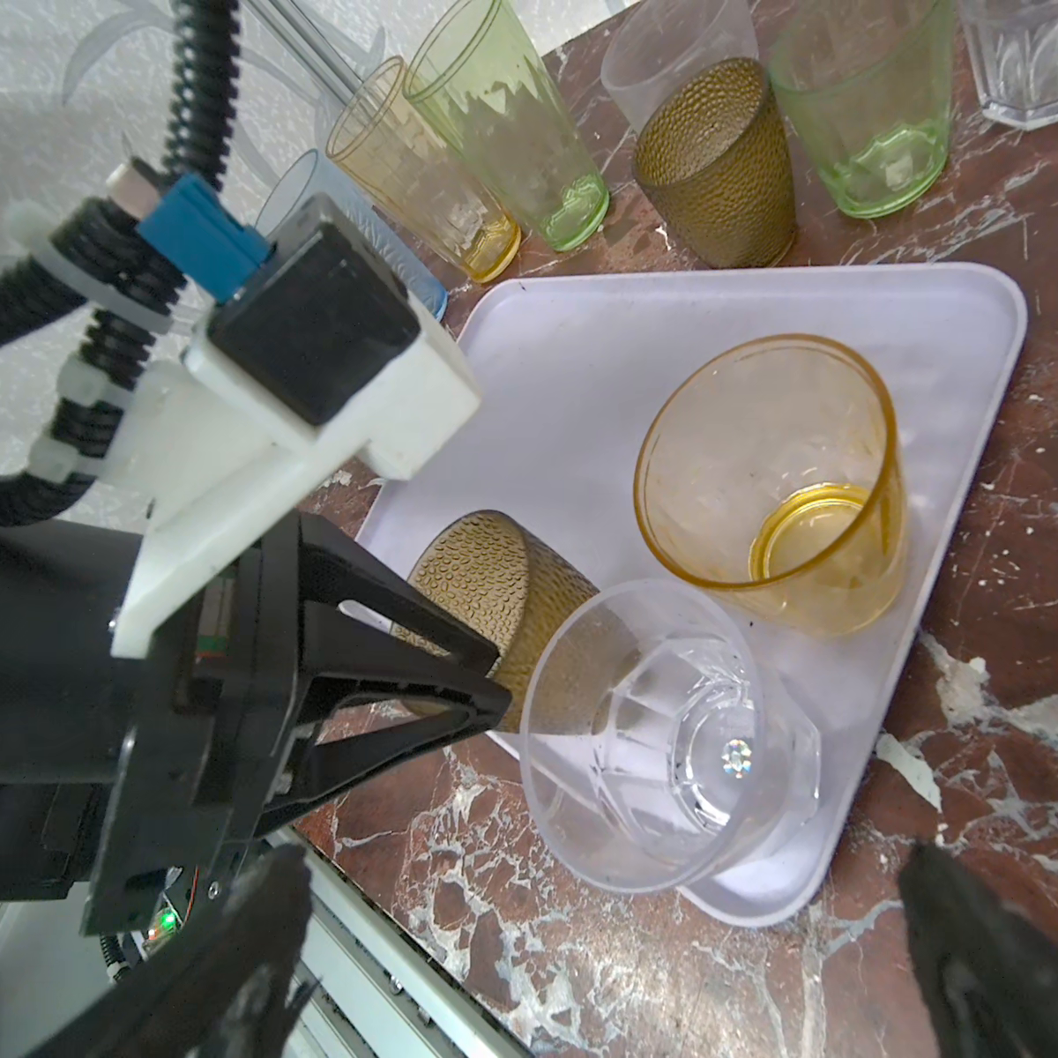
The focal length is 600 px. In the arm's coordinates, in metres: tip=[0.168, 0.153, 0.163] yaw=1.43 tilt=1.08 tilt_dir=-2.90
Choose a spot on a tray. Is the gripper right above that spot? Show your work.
Tray: pixel (597, 366)
Going straight down, the gripper lands at: (860, 878)
Gap right in the picture ≈ -0.110 m
Gap up in the picture ≈ 0.274 m
Picture right, in the arm's axes = (cos(yaw), sin(yaw)) = (cos(1.43), sin(1.43)) = (0.140, 0.990)
Picture up, in the arm's axes = (-sin(yaw), cos(yaw)) = (-0.990, 0.140)
Move = gap right × picture right + gap up × picture up = -0.110 × (0.140, 0.990) + 0.274 × (-0.990, 0.140) = (-0.287, -0.071) m
New position = tip + move = (0.168, 0.153) + (-0.287, -0.071) = (-0.119, 0.082) m
Distance to move = √((-0.287)² + (-0.071)²) = 0.296 m
Lined up (within 0.02 m)? 0.296 ≥ 0.02, so no
